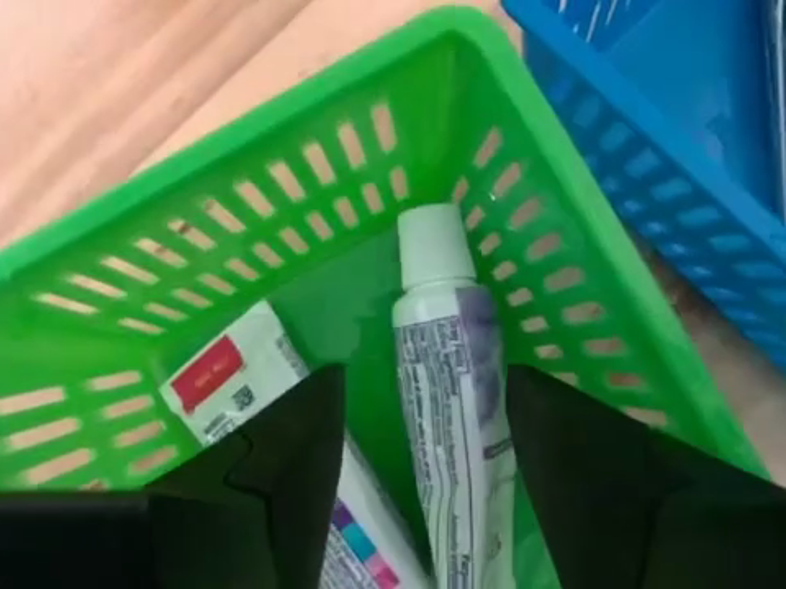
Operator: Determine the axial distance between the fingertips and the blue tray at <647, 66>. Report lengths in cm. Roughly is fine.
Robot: That'd be 5 cm.
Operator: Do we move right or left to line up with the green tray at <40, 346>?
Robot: Left, no doubt.
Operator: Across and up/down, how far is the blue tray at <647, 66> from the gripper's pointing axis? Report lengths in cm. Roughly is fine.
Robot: Go 6 cm right and 7 cm up.
